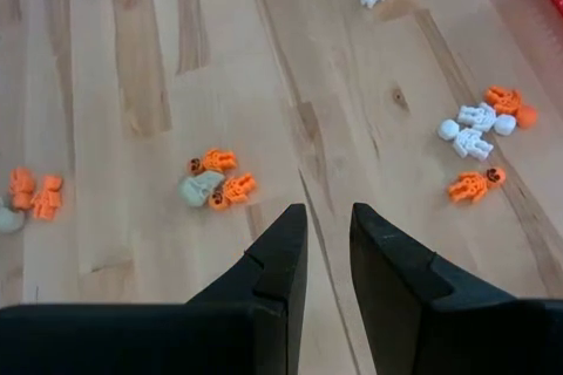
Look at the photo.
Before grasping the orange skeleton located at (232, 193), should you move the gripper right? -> nope
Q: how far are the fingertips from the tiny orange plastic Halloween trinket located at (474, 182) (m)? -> It's 0.159 m.
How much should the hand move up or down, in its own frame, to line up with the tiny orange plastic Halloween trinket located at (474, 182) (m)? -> The gripper should go 0.038 m down.
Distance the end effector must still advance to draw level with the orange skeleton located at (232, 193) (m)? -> Close to 0.142 m.
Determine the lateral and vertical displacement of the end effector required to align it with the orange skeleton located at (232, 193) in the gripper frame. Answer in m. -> You'd move 0.056 m left and 0.057 m down.
